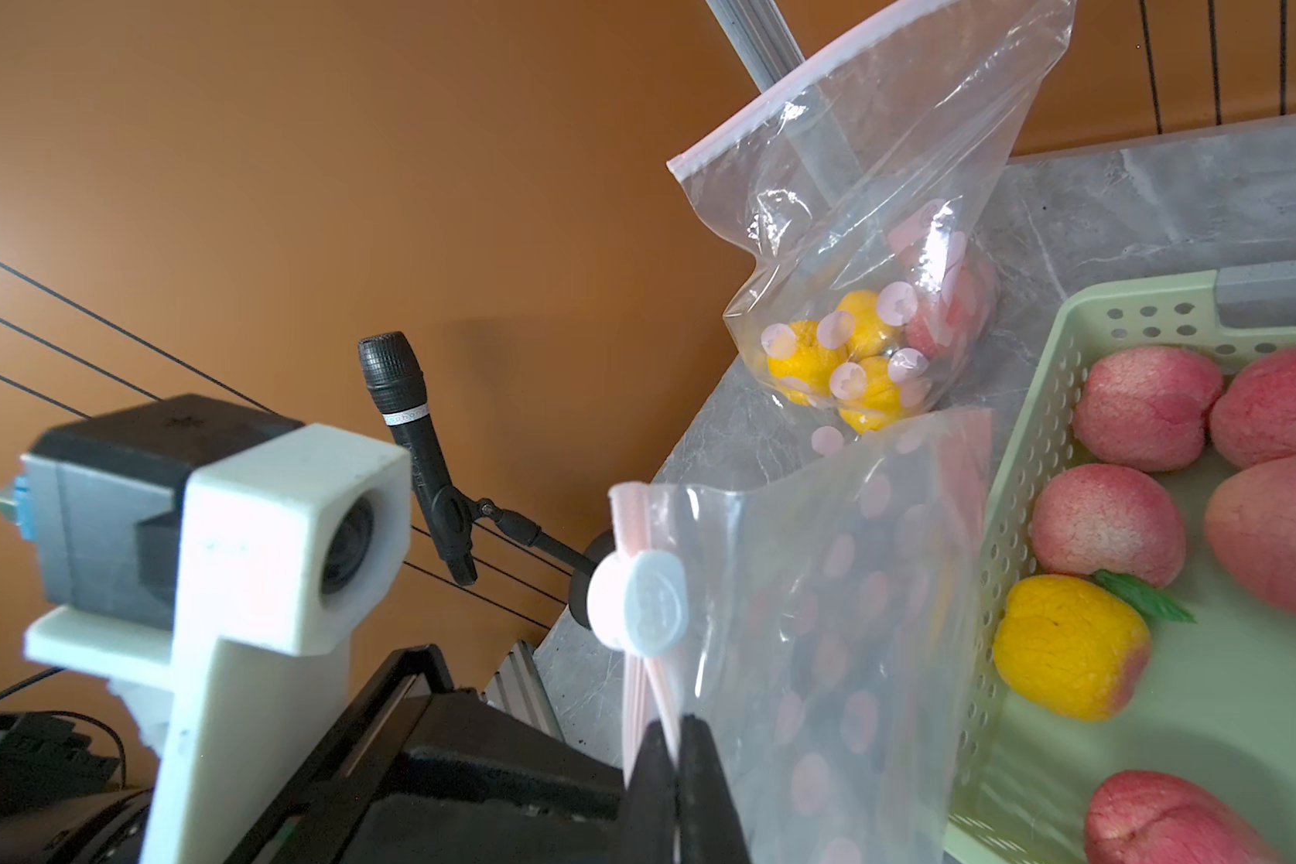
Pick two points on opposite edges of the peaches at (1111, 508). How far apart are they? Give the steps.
Real span ≈ 5.0 cm
Edge pixels: (1103, 569), (1117, 465)
Span in pixels = √((1117 - 1103)² + (569 - 465)²) = 105 px
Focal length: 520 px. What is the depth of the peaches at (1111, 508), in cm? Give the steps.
Distance = focal length × real span / span in pixels = 520 × 5.0 / 105 = 24.8 cm
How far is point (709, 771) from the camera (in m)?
0.08
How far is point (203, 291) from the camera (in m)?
0.44
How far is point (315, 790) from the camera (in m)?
0.12
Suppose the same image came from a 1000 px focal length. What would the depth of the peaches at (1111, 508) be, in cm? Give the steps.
Distance = focal length × real span / span in pixels = 1000 × 5.0 / 105 = 47.6 cm
